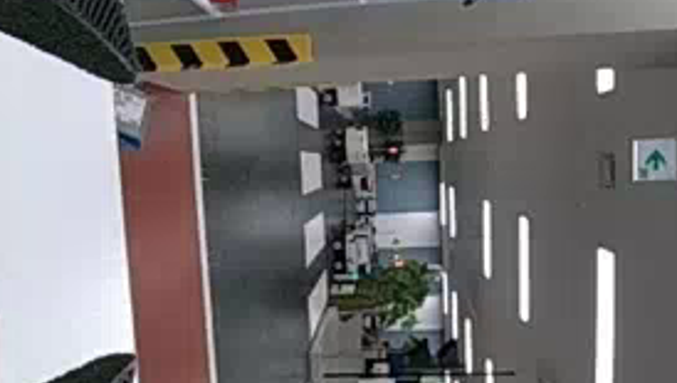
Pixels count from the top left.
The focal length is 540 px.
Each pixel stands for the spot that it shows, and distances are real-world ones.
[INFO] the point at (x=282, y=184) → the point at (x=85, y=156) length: 5.24 meters
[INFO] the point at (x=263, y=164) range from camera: 4.85 meters
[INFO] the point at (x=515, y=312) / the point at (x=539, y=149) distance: 2.41 meters
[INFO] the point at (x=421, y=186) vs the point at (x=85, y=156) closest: The point at (x=85, y=156)
